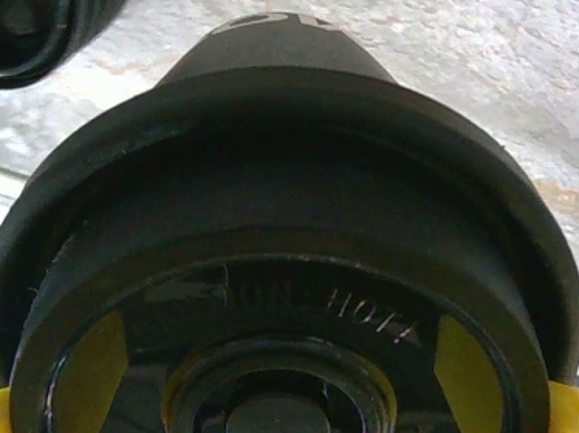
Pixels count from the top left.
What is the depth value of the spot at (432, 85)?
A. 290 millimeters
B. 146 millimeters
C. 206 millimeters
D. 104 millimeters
A
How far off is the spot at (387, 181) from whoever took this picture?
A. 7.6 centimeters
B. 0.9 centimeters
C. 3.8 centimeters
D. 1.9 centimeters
A
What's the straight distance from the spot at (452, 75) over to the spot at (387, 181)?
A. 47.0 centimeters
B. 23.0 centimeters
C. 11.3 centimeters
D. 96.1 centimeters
B
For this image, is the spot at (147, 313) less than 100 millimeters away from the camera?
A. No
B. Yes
B
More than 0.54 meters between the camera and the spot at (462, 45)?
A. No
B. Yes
A
